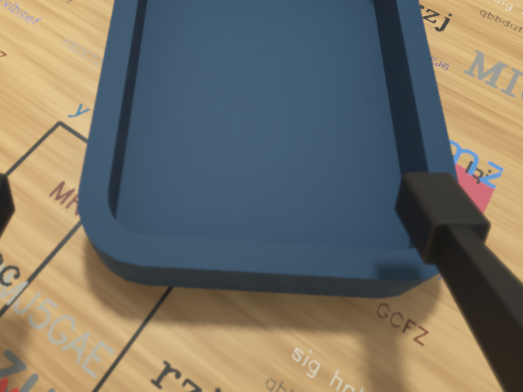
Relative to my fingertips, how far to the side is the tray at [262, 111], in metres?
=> 0.019 metres to the right
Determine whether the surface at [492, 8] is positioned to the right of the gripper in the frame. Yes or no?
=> yes
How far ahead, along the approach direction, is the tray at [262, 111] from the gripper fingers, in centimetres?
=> 5.9 centimetres
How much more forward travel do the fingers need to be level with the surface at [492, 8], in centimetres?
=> 10.7 centimetres
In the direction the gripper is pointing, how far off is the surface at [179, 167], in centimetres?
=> 4.0 centimetres
